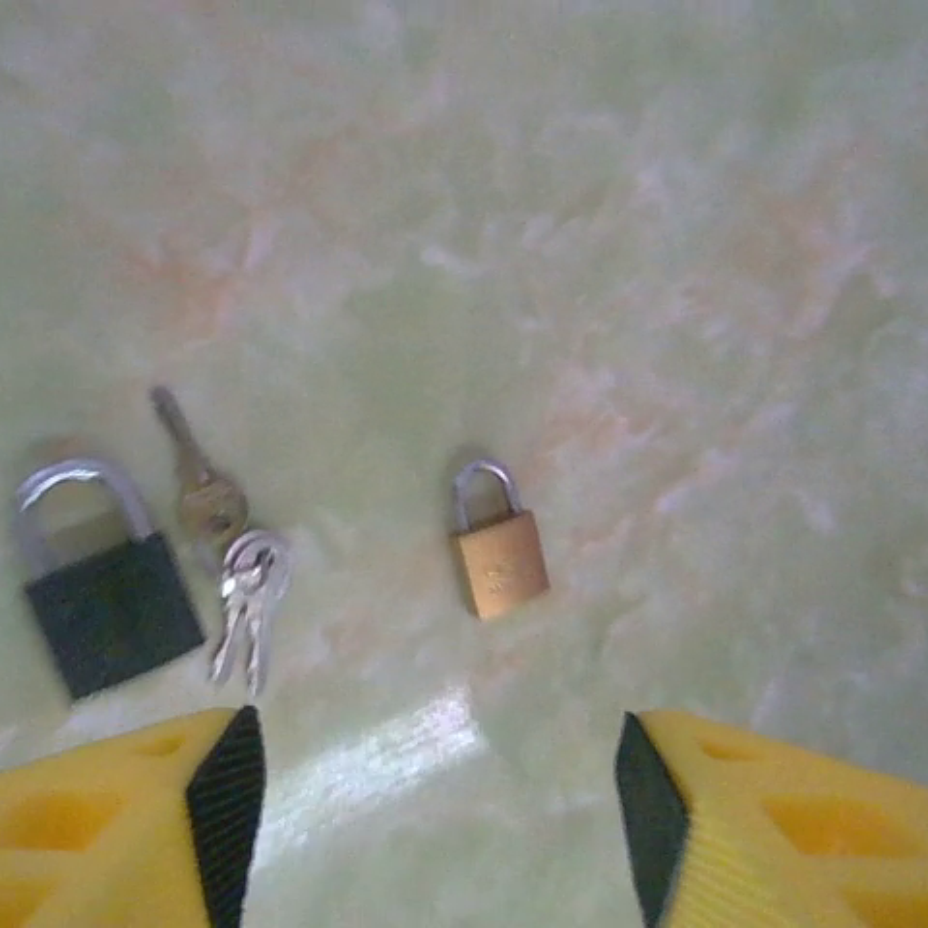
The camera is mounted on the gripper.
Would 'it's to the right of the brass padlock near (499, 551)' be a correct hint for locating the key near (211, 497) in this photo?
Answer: no
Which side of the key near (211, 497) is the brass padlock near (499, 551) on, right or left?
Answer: right
